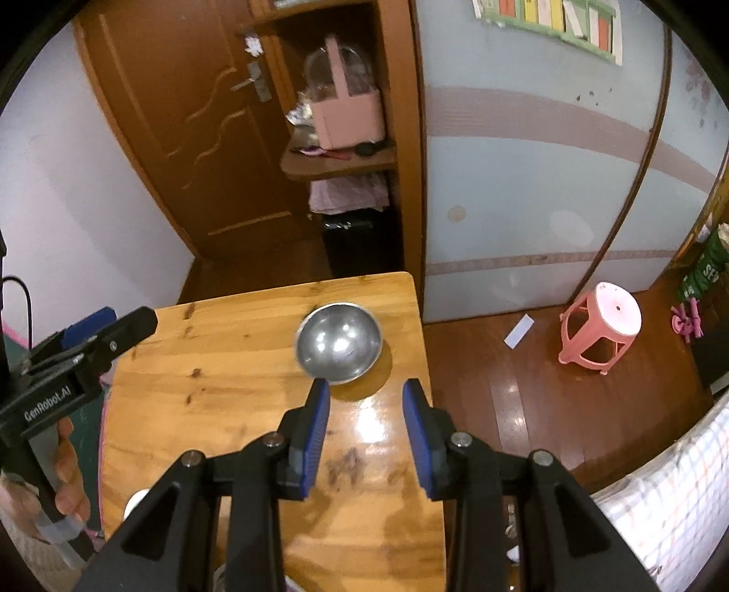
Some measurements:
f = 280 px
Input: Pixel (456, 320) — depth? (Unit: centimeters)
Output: The estimated depth of pixel (456, 320) from the camera is 115.1 centimeters.
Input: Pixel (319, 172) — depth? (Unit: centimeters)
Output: The estimated depth of pixel (319, 172) from the camera is 60.7 centimeters.
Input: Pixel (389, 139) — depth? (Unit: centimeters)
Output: The estimated depth of pixel (389, 139) from the camera is 60.5 centimeters.
